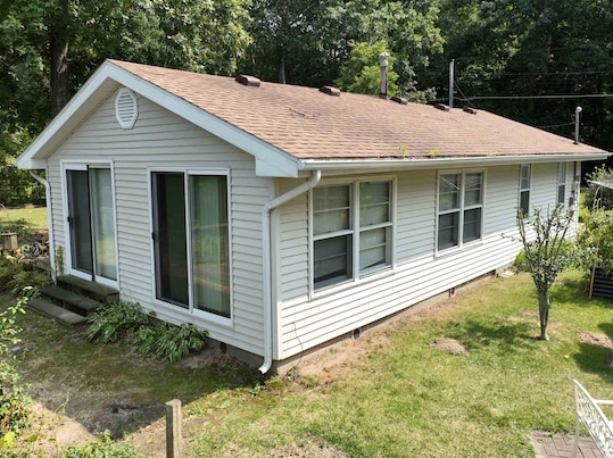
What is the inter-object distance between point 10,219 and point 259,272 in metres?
17.6

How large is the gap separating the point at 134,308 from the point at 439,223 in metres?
5.00

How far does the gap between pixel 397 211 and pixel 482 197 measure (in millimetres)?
2879

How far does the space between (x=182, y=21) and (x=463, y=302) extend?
10897mm

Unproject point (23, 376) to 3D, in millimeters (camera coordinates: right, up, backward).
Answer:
(-3325, -1734, -5672)

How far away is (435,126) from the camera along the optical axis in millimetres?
9646

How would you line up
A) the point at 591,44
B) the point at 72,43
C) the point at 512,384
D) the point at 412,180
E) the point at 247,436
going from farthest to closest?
the point at 591,44
the point at 72,43
the point at 412,180
the point at 512,384
the point at 247,436

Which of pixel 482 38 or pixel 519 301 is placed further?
pixel 482 38

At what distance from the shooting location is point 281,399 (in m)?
5.05

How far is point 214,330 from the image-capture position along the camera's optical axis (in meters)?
6.02

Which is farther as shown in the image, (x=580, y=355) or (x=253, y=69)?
(x=253, y=69)

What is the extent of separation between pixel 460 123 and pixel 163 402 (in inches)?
361

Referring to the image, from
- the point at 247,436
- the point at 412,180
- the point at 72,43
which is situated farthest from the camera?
the point at 72,43

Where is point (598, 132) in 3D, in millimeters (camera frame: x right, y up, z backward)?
(18424, 6105, -30485)

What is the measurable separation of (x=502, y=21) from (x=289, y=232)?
99.6 feet

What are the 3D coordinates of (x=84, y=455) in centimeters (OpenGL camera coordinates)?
(-152, -155, -333)

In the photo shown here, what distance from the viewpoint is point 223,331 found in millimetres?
5900

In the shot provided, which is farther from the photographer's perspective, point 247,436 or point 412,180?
point 412,180

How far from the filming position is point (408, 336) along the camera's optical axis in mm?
6756

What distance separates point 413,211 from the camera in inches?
289

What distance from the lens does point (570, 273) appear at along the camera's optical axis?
1050cm

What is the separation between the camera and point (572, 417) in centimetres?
466

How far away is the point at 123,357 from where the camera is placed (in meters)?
6.13
